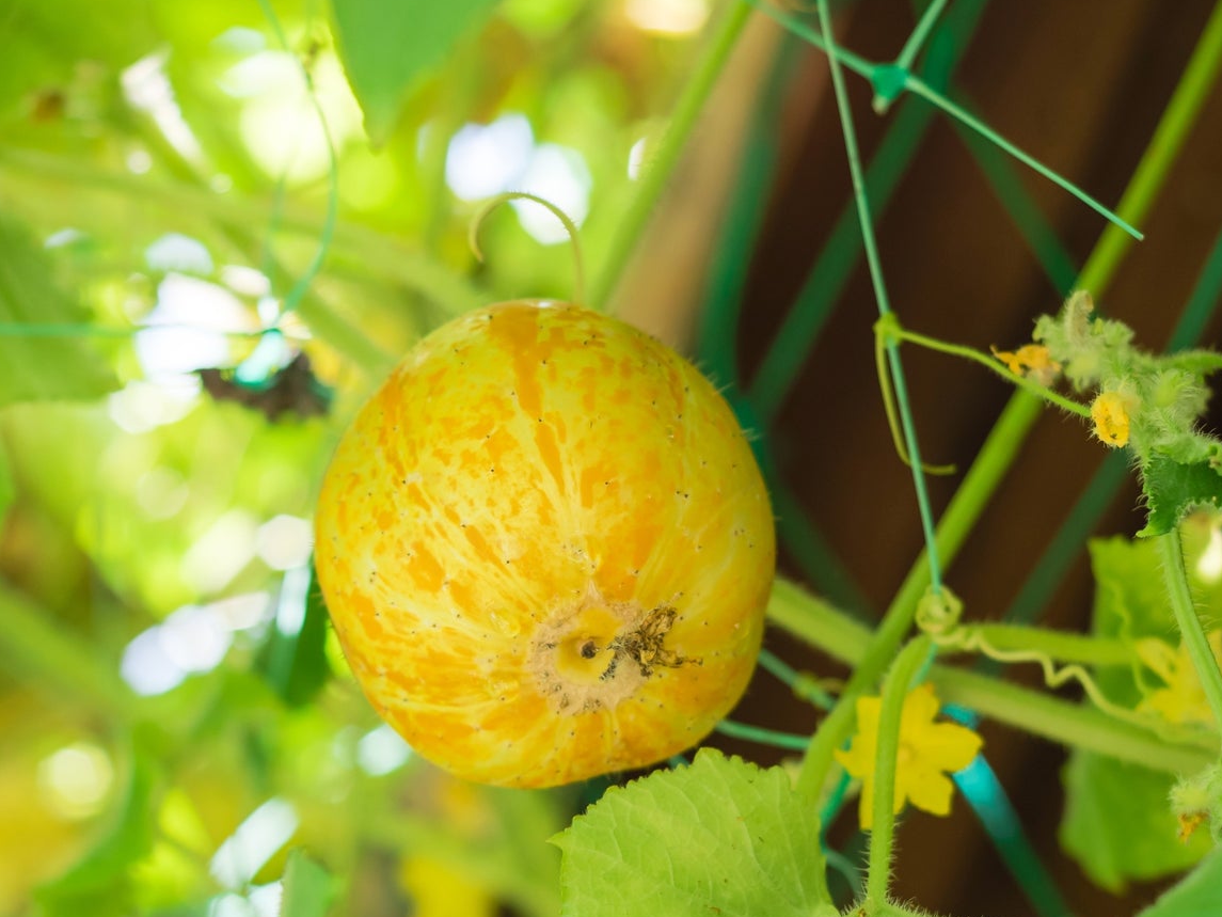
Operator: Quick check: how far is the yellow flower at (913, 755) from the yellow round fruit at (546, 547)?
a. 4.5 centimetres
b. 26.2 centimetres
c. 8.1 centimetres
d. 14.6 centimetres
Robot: c
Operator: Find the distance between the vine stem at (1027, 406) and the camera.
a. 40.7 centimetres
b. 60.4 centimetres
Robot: a
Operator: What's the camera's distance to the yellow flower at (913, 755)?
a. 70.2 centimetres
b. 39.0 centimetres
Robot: b
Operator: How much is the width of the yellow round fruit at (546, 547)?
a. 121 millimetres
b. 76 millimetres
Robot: b
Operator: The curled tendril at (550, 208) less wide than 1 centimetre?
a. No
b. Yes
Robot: a
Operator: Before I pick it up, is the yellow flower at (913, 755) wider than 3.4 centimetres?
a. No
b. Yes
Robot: a
